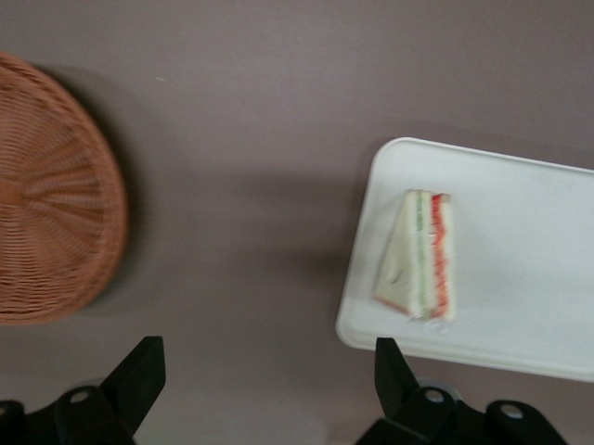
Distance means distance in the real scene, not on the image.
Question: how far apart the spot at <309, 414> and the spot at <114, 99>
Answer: 46.9 cm

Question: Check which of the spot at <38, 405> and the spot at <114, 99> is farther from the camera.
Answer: the spot at <38, 405>

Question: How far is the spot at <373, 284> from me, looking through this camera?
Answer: 44.0 cm

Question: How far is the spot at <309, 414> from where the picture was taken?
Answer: 50.3 cm

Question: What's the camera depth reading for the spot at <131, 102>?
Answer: 38.5 cm

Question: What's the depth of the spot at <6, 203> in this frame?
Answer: 40.4 cm

